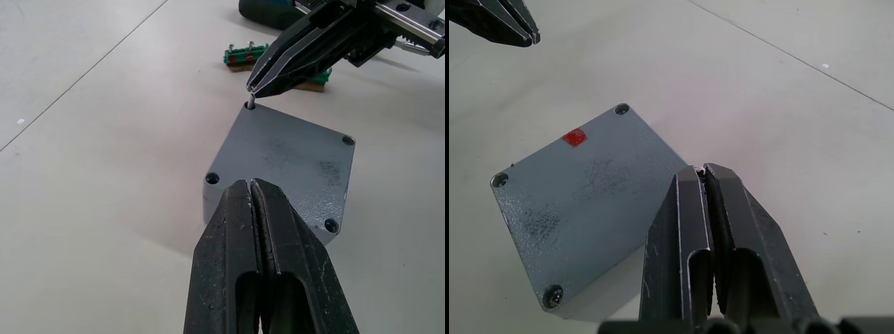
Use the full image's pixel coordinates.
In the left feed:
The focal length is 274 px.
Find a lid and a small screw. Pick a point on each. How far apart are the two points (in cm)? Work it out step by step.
Lid: pixel (292, 158), depth ≈ 15.2 cm
Small screw: pixel (250, 101), depth ≈ 16.5 cm
Offset across the image ≈ 4.1 cm
Depth offset = 16.5 - 15.2 = 1.3 cm
Total distance = √(offset across the image² + depth offset²) = √(4.1² + 1.3²) = 4.3 cm
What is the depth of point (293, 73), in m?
0.156
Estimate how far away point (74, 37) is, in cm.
30.1
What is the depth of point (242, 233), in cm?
6.4
